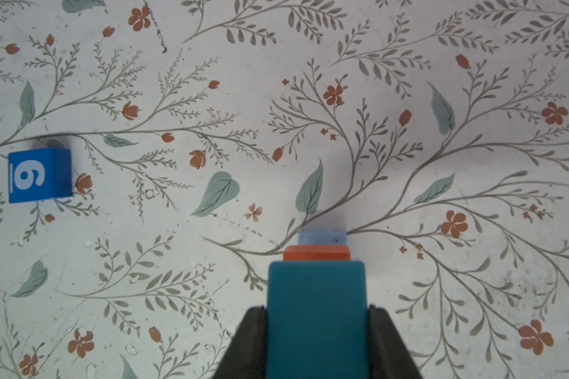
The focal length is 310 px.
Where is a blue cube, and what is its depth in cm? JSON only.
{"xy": [38, 168], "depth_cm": 19.4}
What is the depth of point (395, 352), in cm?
7.3
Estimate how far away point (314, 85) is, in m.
0.206
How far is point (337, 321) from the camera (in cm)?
8.7
